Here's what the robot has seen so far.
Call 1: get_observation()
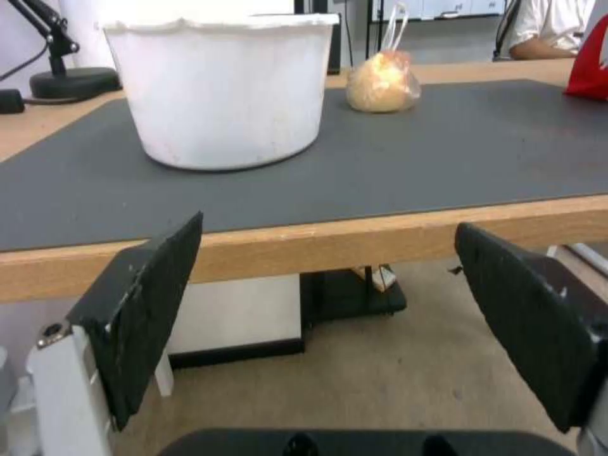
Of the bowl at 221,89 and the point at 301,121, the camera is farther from the point at 301,121.
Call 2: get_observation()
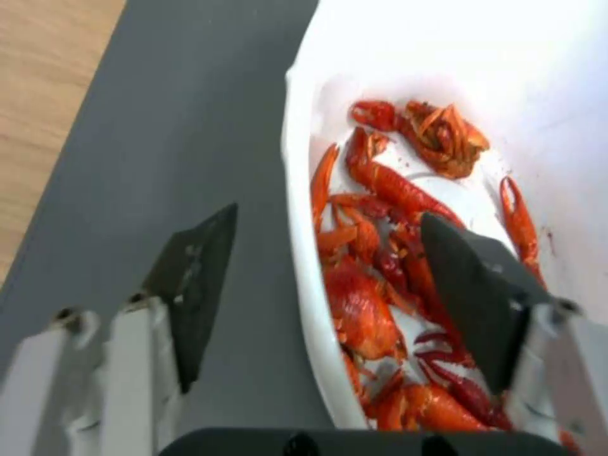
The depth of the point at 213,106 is 8.0 in.
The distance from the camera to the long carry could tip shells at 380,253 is 6.4 in.
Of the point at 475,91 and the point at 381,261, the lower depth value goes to the point at 381,261.
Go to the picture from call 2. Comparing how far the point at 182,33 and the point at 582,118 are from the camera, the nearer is the point at 582,118.
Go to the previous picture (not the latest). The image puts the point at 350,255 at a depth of 9.6 in.
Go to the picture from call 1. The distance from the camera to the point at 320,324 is 50.0 in.
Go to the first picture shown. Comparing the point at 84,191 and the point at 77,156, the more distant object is the point at 77,156.
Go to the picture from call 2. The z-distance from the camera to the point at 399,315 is 6.7 in.
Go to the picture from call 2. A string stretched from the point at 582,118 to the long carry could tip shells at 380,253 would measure 5.3 in.
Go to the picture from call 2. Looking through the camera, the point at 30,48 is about 7.3 in away.
